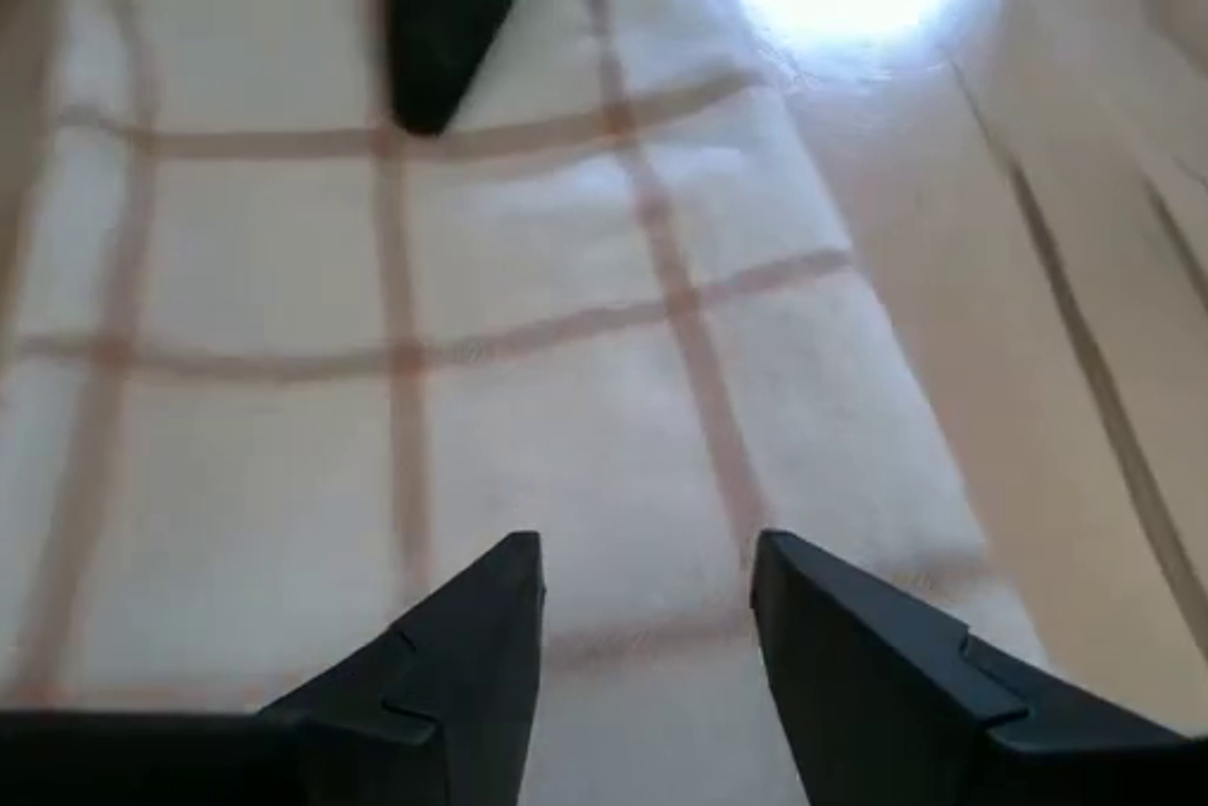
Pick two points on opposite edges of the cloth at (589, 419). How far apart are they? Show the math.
True size ≈ 19.9 cm
Edge pixels: (19, 281), (971, 513)
Apparent size = sqrt((971 - 19)^2 + (513 - 281)^2) = 980 px
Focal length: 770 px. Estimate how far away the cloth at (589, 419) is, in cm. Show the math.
Distance = focal length * true size / apparent size = 770 * 19.9 / 980 = 15.6 cm
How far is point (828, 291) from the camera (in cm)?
16.1
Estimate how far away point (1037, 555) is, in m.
0.14
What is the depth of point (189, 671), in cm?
12.5
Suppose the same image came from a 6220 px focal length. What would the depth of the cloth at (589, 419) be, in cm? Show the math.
Distance = focal length * true size / apparent size = 6220 * 19.9 / 980 = 126.3 cm
